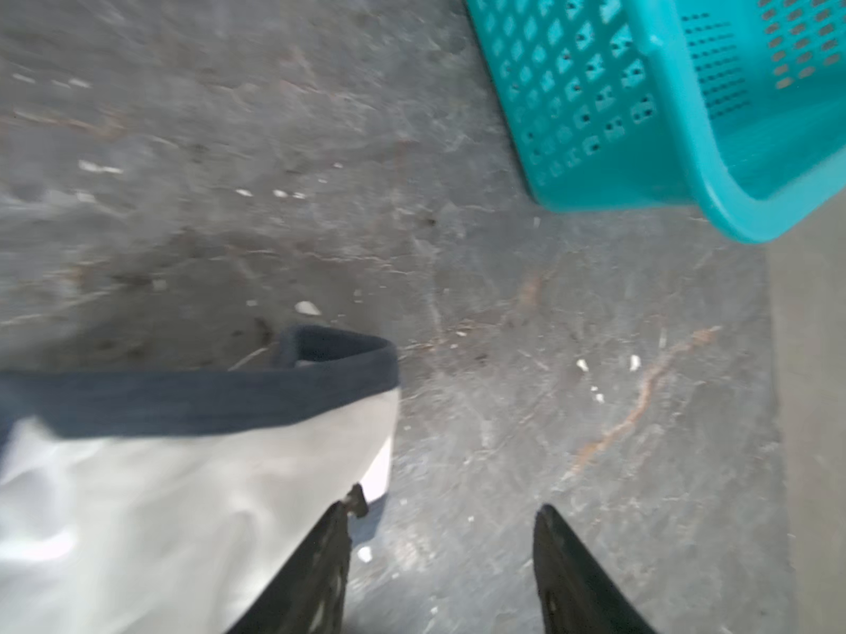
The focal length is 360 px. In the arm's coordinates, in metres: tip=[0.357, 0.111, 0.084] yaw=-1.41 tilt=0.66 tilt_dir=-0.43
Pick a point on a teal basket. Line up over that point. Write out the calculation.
Teal basket: pixel (732, 106)
Where the gripper would land: (384, 450)
Error right in the picture ≈ 0.299 m
Error up in the picture ≈ 0.230 m
Picture right, in the arm's axes = (cos(yaw), sin(yaw)) = (cos(-1.41), sin(-1.41)) = (0.160, -0.987)
Picture up, in the arm's axes = (-sin(yaw), cos(yaw)) = (0.987, 0.160)
Move = error right · picture right + error up · picture up = 0.299 · (0.160, -0.987) + 0.230 · (0.987, 0.160) = (0.275, -0.258) m
New position = tip + move = (0.357, 0.111) + (0.275, -0.258) = (0.632, -0.147) m
Length of the move = √(0.275² + (-0.258)²) = 0.377 m
Lined up before the move (within 0.02 m)? 0.377 ≥ 0.02, so no
